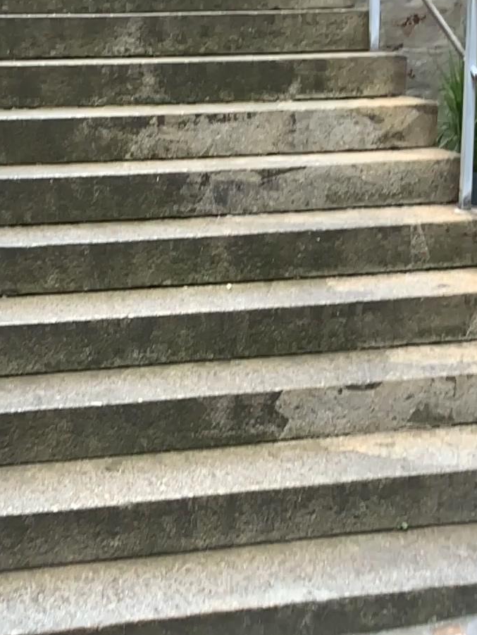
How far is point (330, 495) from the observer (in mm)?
3117

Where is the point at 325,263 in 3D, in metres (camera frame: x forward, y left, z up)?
(3.83, -0.29, 0.18)

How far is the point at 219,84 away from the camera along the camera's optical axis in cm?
464

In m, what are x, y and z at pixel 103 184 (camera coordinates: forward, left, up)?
(3.97, 0.47, 0.46)

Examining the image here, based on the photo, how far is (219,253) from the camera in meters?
3.80

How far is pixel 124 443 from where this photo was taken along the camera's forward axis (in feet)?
10.4

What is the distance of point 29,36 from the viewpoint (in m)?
4.69

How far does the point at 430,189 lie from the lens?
4255 millimetres

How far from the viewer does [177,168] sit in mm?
4098

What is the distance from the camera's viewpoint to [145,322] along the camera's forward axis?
11.6 ft

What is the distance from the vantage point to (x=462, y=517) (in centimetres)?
311

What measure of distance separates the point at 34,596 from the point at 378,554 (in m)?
0.91

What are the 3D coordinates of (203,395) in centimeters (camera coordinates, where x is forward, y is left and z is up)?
(331, 10, -23)
